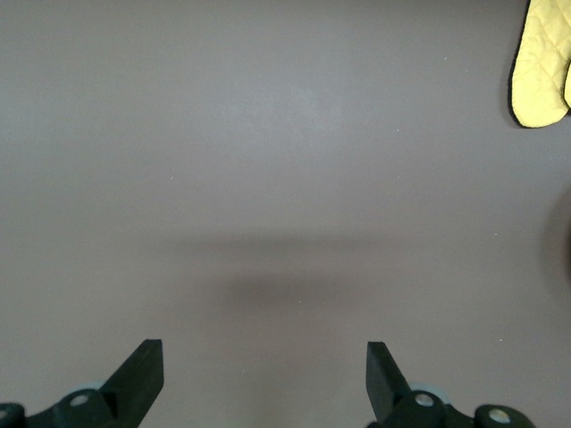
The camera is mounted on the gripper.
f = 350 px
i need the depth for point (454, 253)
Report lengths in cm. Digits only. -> 58.5
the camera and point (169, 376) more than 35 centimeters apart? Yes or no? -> Yes.
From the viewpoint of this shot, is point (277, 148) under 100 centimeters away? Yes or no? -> Yes.
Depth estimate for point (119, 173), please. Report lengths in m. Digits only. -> 0.561
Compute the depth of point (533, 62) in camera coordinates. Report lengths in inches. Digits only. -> 20.9
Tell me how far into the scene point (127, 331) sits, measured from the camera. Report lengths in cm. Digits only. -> 60.4
